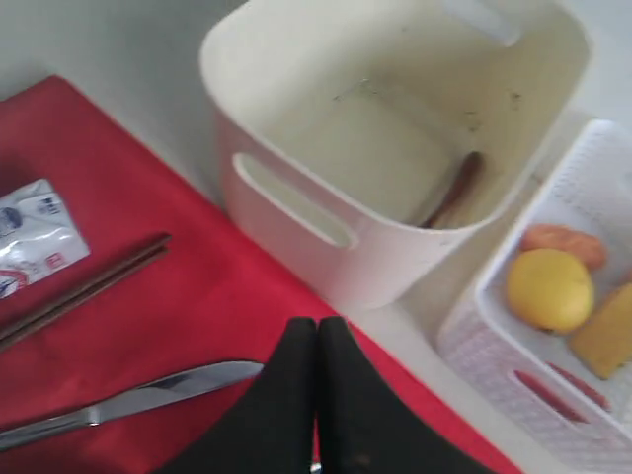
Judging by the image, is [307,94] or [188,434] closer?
[188,434]

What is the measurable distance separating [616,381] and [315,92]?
319 millimetres

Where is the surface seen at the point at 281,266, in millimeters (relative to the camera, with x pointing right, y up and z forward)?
(-23, -34, 346)

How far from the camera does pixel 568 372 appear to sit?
347 mm

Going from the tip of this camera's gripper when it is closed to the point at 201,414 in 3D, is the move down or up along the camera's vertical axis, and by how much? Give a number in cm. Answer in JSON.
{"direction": "down", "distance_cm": 8.4}

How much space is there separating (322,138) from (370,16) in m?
0.108

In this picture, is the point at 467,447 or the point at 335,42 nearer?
the point at 467,447

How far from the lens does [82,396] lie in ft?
0.941

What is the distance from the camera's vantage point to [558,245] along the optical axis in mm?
375

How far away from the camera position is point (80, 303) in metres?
0.310

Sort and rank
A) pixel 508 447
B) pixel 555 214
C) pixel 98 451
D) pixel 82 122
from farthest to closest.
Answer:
1. pixel 555 214
2. pixel 82 122
3. pixel 508 447
4. pixel 98 451

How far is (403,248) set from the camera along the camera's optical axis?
0.240 meters

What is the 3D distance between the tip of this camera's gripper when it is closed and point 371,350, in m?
0.215

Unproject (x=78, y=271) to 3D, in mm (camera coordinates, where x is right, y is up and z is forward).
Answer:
(-154, -35, 321)

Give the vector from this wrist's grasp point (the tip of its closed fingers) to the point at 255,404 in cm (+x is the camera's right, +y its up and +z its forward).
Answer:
(-1.1, 0.4, -4.2)

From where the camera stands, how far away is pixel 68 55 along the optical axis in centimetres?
41.8

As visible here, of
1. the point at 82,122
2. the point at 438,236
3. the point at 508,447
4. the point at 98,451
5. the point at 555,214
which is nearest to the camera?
the point at 438,236

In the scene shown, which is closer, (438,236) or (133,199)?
(438,236)

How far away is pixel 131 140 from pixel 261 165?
0.524ft

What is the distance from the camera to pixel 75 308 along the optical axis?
1.015 ft

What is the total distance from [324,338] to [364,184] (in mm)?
308

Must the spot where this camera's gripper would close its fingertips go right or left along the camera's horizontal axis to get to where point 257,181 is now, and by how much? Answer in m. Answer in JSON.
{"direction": "left", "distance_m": 0.035}

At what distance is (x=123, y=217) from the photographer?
1.130 ft

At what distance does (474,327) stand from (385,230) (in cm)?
9.7

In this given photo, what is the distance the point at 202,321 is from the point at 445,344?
161mm

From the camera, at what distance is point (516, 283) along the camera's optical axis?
338mm

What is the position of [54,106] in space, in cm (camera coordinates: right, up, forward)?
(-19.7, 8.5, 37.4)
